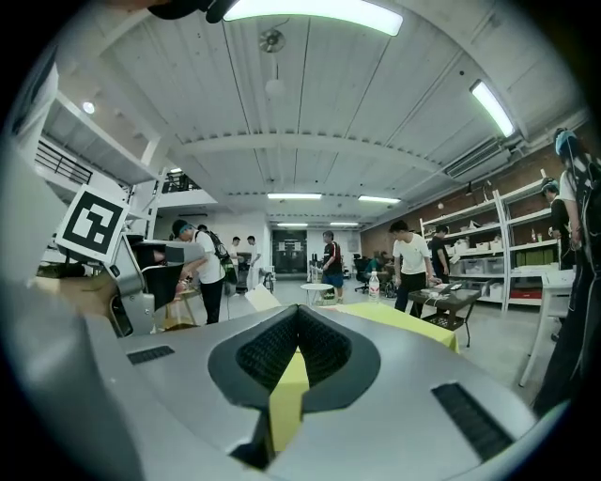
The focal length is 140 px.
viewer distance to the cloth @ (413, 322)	0.51 m
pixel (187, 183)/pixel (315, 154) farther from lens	pixel (187, 183)
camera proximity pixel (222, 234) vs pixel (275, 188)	pixel (275, 188)
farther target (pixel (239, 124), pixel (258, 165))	pixel (258, 165)
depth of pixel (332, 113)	1.48 m
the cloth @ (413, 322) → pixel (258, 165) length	3.09 m
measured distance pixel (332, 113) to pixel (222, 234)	4.77 m
